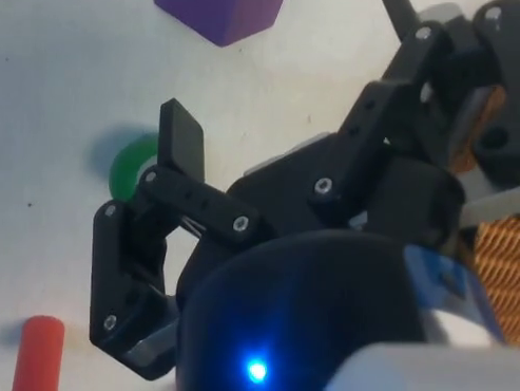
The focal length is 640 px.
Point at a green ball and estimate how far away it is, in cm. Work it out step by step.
Pixel: (136, 157)
Endpoints: (110, 195), (153, 134)
Size in pixels = √((153 - 110)² + (195 - 134)²) = 75 px
Real size ≈ 3.9 cm
Distance = focal length × real size / size in pixels = 640 × 3.9 / 75 = 33.3 cm
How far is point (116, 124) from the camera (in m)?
0.341
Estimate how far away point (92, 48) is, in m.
0.311
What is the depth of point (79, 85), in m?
0.324
